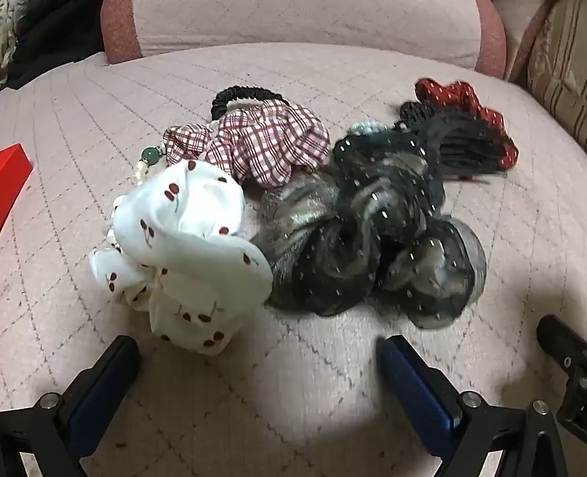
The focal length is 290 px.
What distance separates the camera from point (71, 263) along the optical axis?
0.116 metres

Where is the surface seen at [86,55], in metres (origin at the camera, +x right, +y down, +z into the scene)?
(-0.408, -0.393, 0.382)

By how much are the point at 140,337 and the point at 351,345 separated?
0.084m

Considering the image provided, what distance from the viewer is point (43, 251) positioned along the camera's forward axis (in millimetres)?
118

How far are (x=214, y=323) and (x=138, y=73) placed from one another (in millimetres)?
365

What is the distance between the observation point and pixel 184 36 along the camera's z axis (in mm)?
367

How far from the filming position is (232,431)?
0.080 m

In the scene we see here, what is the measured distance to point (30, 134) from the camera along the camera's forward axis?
0.696 ft

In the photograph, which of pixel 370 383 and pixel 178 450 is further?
pixel 370 383

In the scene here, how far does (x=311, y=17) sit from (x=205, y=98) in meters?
0.297

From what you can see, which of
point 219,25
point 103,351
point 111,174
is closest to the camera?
point 103,351

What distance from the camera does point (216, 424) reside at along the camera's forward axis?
0.081 metres

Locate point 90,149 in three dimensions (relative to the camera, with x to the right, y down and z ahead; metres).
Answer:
(-0.159, -0.075, 0.177)

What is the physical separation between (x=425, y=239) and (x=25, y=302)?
0.187 meters

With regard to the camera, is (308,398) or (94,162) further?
(94,162)

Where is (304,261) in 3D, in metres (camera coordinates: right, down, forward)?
(0.004, 0.007, 0.091)

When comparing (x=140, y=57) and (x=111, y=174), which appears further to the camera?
(x=140, y=57)

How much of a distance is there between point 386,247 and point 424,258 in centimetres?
1.4

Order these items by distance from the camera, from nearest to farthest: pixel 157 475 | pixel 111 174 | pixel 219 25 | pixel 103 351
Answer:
pixel 157 475 → pixel 103 351 → pixel 111 174 → pixel 219 25

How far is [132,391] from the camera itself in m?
0.084

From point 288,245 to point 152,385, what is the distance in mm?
73

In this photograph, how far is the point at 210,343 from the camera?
8.6cm

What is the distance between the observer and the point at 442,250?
3.43 inches
